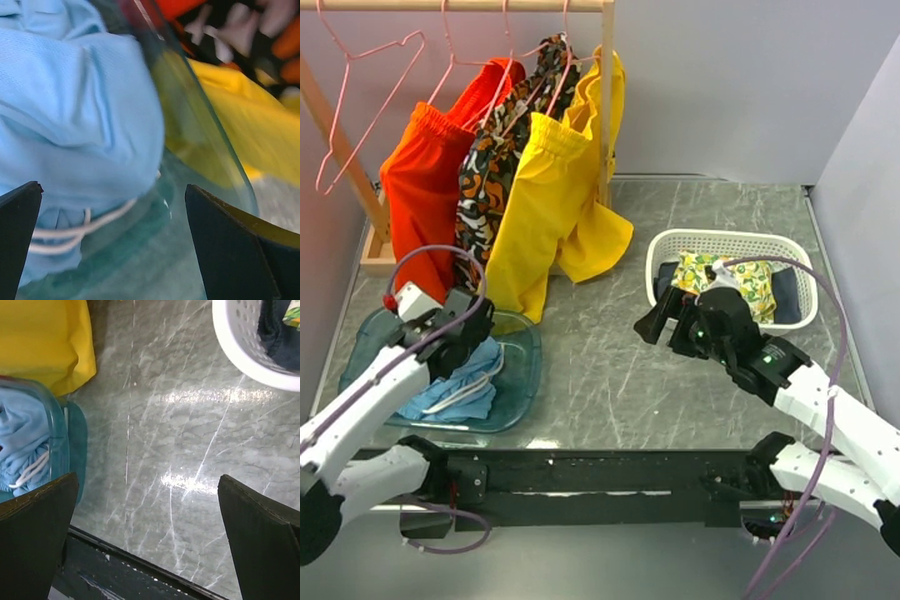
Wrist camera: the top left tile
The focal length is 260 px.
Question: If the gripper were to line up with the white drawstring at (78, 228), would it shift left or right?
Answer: left

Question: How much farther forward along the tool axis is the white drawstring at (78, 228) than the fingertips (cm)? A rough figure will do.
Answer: approximately 1 centimeter

